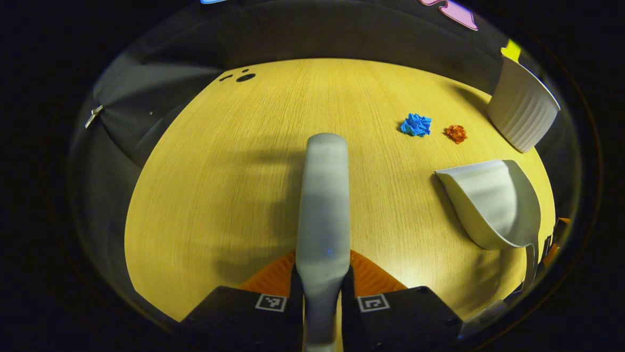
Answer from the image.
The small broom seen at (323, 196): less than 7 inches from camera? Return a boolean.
true
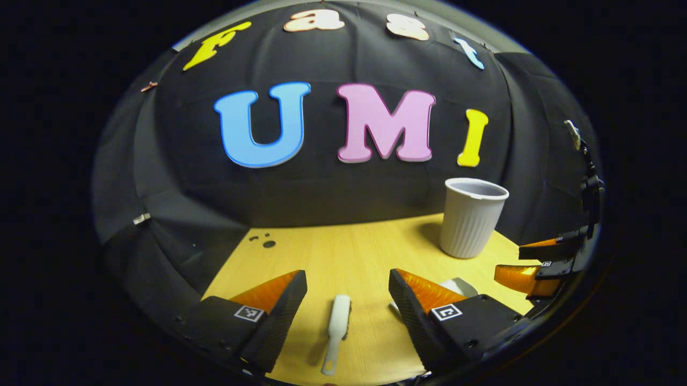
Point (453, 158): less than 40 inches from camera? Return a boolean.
true
